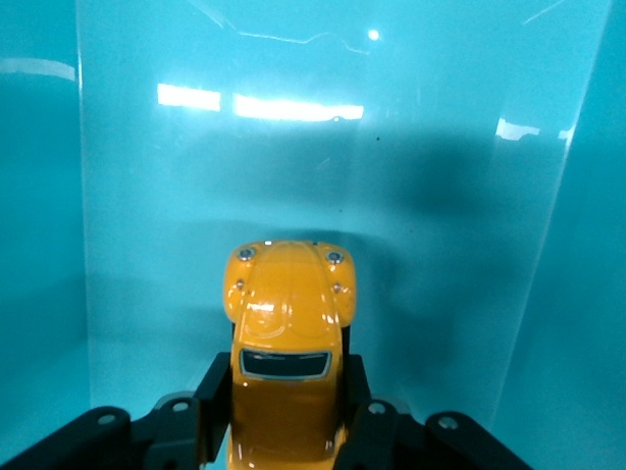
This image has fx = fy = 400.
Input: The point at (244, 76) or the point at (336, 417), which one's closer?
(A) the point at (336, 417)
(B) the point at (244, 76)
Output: A
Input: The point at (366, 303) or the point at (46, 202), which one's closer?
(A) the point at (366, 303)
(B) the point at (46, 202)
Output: B
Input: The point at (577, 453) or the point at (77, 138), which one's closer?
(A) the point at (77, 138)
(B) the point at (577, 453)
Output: B
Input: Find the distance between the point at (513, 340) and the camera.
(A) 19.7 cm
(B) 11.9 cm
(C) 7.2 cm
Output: A
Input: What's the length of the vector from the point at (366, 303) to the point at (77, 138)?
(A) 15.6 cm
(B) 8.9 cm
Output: A
